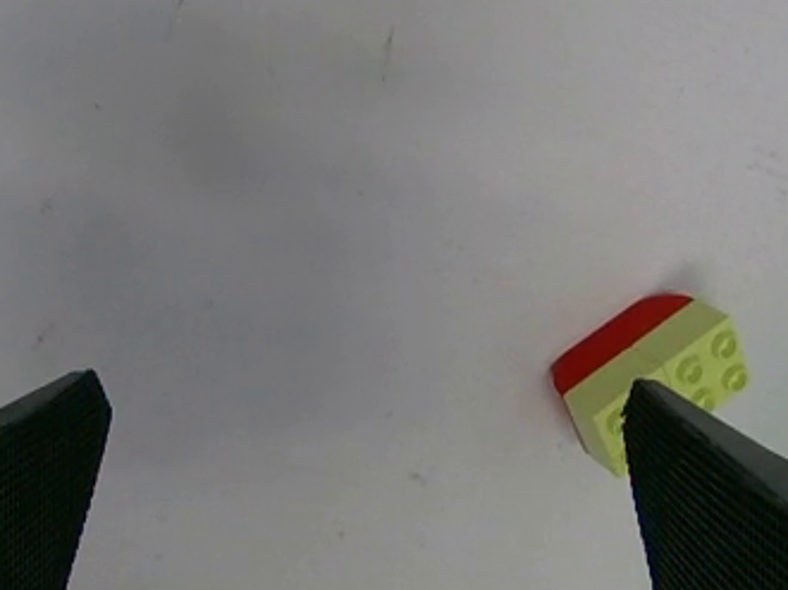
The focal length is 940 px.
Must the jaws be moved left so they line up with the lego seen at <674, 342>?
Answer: no
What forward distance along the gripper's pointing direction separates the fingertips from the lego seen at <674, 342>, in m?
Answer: I'd say 0.113 m.
